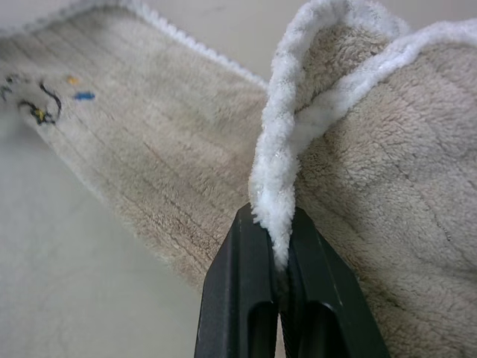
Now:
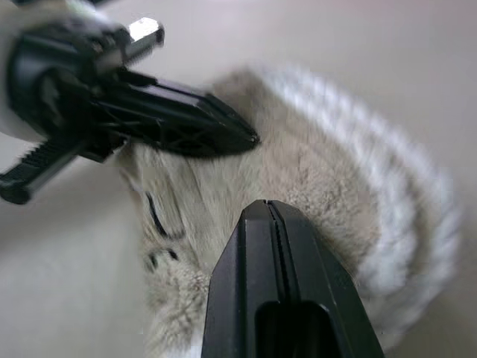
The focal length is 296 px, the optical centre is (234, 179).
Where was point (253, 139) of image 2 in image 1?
moved
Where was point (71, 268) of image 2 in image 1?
out of view
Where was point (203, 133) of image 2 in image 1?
moved
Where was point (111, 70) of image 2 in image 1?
out of view
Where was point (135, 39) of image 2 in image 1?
out of view
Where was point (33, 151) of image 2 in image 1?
out of view
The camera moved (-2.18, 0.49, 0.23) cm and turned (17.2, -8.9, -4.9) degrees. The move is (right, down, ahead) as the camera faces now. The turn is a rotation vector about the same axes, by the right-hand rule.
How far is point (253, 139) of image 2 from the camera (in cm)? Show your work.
Same point in image 1: it moved, so can't triangulate
Depth ≈ 12.7 cm
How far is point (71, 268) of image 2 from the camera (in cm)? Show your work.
Same point in image 1: out of view, so can't triangulate
Depth ≈ 16.3 cm
